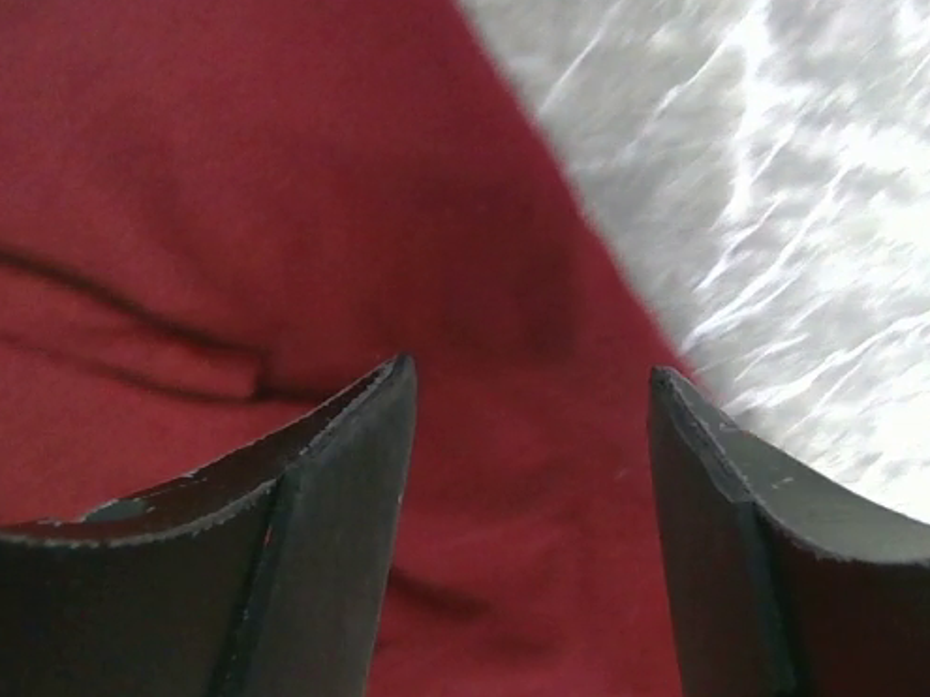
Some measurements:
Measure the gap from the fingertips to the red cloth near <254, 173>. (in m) 0.074 m
